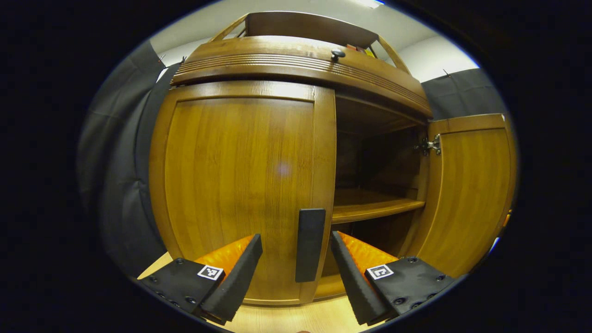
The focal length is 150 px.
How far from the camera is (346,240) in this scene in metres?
0.117

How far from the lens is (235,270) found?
0.070 metres

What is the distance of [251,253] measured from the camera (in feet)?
0.337

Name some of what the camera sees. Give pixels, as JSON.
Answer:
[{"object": "shelf", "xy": [370, 208]}, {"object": "knob", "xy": [337, 54]}, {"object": "wooden shoe cabinet", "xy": [300, 69]}]

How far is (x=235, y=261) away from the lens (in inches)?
3.23

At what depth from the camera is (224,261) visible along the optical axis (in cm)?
7.8
